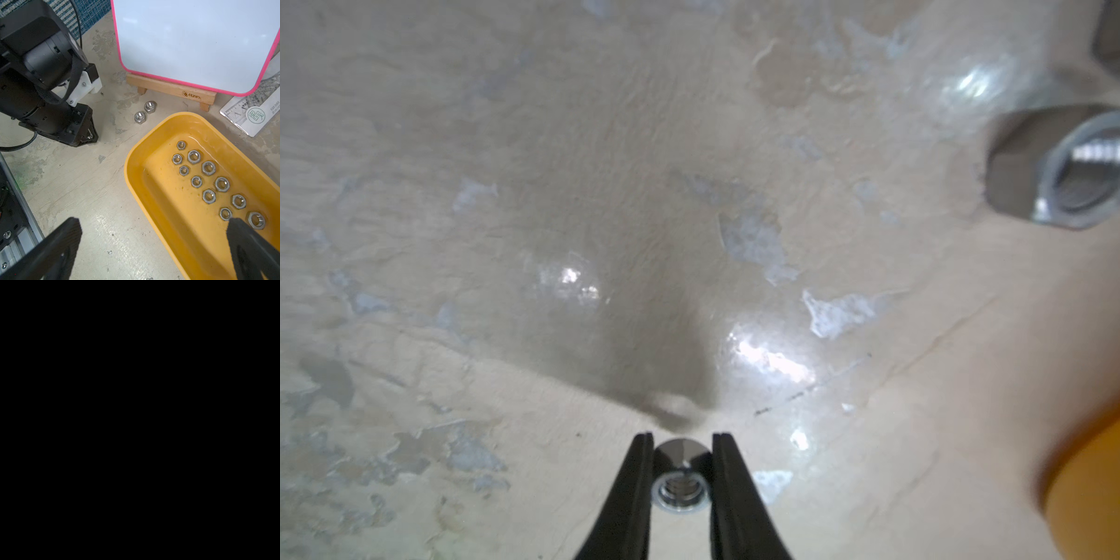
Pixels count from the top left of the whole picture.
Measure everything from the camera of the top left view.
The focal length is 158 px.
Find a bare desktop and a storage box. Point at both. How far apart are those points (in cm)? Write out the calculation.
Bare desktop: at (90, 194), depth ≈ 32.9 cm
Storage box: at (131, 169), depth ≈ 28.1 cm
Gap across the image ≈ 10.8 cm
Depth gap = 32.9 - 28.1 = 4.8 cm
Distance = sqrt(gap across the image^2 + depth gap^2) = sqrt(10.8^2 + 4.8^2) = 11.8 cm
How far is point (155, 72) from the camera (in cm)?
32.8
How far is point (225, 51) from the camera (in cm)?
25.3
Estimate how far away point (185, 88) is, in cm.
31.0
